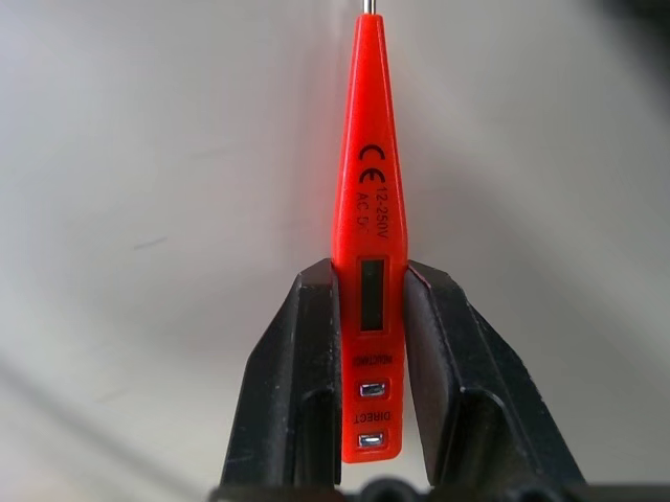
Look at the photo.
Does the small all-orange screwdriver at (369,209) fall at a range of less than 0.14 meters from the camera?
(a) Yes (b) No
a

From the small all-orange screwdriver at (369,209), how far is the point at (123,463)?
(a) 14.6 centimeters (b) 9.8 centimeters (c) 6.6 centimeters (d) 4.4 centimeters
b

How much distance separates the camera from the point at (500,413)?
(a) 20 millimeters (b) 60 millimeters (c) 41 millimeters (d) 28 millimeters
b

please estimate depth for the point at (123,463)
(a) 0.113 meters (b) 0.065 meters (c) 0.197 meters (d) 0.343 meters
a

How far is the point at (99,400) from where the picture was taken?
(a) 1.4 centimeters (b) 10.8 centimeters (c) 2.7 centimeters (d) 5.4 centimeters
b

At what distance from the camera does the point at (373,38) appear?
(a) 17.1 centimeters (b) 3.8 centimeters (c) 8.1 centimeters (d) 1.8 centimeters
c

